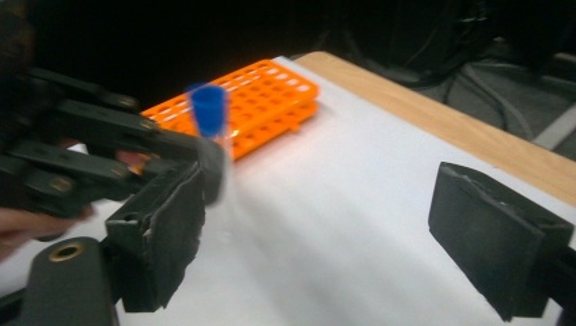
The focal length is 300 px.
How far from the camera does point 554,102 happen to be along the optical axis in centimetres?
137.1

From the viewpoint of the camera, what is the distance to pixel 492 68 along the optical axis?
161.3 centimetres

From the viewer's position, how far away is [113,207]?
332mm

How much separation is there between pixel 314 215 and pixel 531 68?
5.237ft

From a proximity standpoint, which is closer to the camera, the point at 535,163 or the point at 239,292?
the point at 239,292

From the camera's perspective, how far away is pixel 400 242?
0.909 feet

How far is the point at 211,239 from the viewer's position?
0.295 m

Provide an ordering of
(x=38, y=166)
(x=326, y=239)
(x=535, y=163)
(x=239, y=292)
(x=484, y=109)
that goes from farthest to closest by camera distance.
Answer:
(x=484, y=109), (x=535, y=163), (x=326, y=239), (x=239, y=292), (x=38, y=166)

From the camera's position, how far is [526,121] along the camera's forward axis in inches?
51.15

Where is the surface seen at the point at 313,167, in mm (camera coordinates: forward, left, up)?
(353, -31, -6)

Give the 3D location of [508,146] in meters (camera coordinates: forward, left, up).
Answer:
(0.379, -0.286, 0.021)

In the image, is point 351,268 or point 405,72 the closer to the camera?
point 351,268

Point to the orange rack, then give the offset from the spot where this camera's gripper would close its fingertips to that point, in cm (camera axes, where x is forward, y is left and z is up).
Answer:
[265,102], offset (25.9, 3.6, 8.2)

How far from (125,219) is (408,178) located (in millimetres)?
316

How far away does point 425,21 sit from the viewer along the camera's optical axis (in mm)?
1299

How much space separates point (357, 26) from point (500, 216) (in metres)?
1.540

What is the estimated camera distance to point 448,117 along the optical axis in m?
0.428

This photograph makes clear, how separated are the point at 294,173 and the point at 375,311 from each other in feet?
0.551
